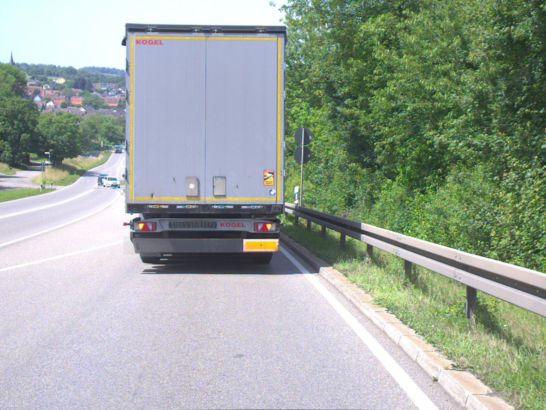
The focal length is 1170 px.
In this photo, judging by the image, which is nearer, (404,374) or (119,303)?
(404,374)

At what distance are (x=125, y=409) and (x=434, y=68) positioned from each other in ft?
64.9

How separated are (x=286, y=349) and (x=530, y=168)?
9.71 m

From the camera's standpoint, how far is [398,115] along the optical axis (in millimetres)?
29510

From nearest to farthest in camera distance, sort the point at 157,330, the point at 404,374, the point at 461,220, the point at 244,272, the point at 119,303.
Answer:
the point at 404,374 < the point at 157,330 < the point at 119,303 < the point at 244,272 < the point at 461,220

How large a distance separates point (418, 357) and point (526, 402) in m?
2.58

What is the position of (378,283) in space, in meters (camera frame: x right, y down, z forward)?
(1.41, 1.04, 15.65)

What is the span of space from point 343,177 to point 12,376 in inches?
1481

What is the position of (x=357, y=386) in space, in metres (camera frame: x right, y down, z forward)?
(0.63, 1.35, 8.78)

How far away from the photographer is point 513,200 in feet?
62.2

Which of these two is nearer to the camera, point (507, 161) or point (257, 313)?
point (257, 313)

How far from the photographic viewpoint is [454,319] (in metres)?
11.5

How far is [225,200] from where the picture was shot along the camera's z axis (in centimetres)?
1847

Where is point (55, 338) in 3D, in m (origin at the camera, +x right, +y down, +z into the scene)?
(-2.07, 1.26, 11.12)

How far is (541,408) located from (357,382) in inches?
75.9

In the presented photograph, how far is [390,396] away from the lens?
842 centimetres

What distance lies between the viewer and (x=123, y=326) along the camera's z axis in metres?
12.1

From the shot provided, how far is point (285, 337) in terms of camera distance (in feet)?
37.3

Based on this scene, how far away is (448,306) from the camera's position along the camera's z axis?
506 inches

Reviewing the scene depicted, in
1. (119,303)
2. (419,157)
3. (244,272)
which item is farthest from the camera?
(419,157)

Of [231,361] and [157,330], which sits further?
[157,330]

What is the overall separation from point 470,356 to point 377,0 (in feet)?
84.4

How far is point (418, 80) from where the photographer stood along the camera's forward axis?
27.1 meters
